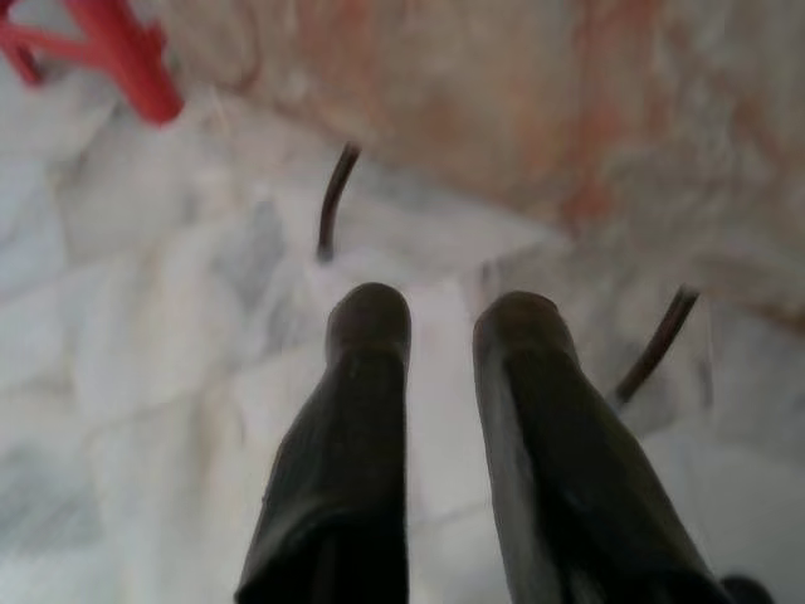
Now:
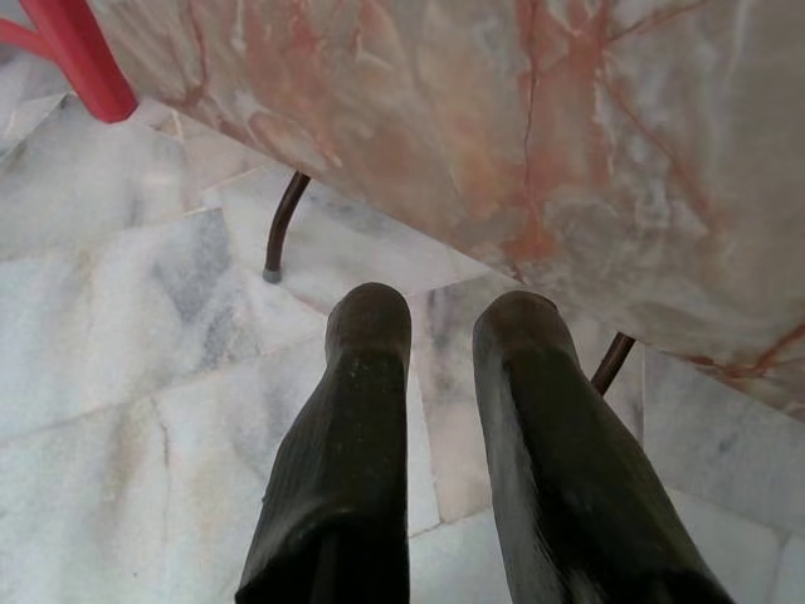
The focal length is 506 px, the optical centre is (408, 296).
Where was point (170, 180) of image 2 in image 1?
[221, 176]
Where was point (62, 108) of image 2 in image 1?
[114, 117]
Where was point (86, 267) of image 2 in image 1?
[151, 265]
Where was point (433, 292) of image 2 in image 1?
[485, 264]
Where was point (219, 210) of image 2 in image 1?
[270, 202]
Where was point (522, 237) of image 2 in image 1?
[578, 197]
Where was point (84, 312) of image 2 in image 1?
[154, 308]
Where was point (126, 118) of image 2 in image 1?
[175, 118]
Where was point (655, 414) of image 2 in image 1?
[723, 371]
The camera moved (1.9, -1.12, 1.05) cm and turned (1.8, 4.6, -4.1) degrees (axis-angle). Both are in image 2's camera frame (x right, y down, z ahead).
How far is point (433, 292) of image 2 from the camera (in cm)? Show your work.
In image 1: (485, 264)
Lens distortion: small
Without the rotation = (485, 264) rotated by (-1.8, -4.6, 4.1) degrees = (445, 284)
Parallax in x = 445 − 433 = 12 px
Pixels from centre = 445 − 408 = 37 px
Depth = (focal length × move right − pixels from centre × move ahead) / parallax = (506 × 1.9 − 37 × 1.05) / 12 = (961.4 − 38.85) / 12 = 922.55 / 12 = 76.9 cm
